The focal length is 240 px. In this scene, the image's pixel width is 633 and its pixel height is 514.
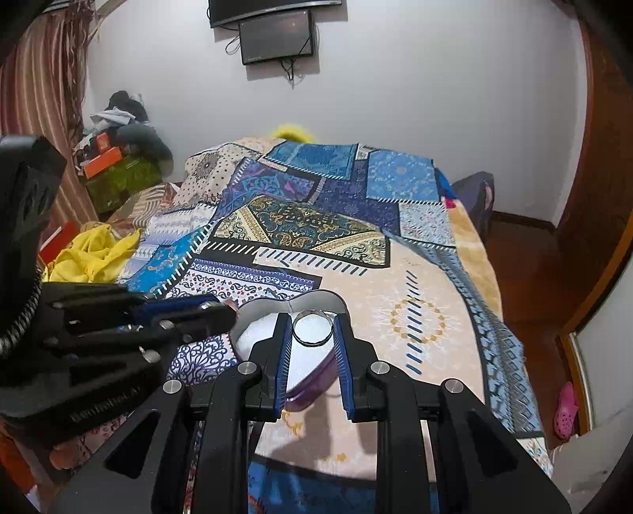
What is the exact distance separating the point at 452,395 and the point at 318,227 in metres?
0.284

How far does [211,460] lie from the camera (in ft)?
0.132

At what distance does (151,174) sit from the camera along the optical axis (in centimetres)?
142.2

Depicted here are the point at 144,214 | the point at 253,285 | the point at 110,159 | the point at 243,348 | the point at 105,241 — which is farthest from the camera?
the point at 110,159

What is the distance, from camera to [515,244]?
3.832 ft

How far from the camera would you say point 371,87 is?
1025mm

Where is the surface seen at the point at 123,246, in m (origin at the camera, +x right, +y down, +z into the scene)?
(-0.499, -0.042, 0.522)

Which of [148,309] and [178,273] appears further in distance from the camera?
[178,273]

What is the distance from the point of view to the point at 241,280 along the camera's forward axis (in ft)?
0.893

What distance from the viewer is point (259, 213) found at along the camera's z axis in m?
0.345

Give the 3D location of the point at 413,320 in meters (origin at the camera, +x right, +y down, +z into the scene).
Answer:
(0.096, 0.053, 0.204)

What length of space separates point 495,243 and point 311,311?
4.955 feet

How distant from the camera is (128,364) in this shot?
68 millimetres

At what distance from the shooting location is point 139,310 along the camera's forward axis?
11.3cm

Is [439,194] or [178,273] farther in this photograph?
[439,194]

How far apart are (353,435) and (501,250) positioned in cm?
152.6

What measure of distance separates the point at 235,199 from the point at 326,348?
36.5 centimetres
